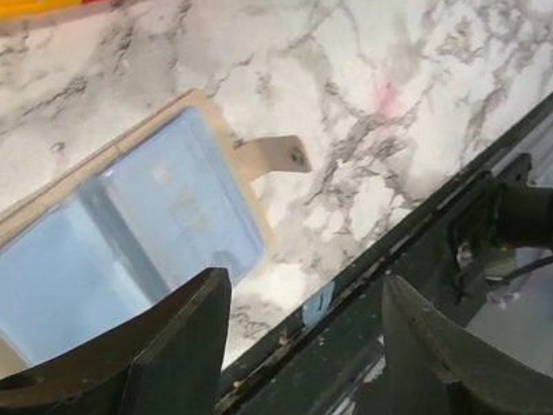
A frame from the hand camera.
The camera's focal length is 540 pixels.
sensor-to-point (106, 142) distance: 255 millimeters
estimated depth of point (57, 77): 237 millimeters
point (413, 240) z-depth: 454 millimeters
point (324, 46) to point (50, 206) straight line: 202 millimeters
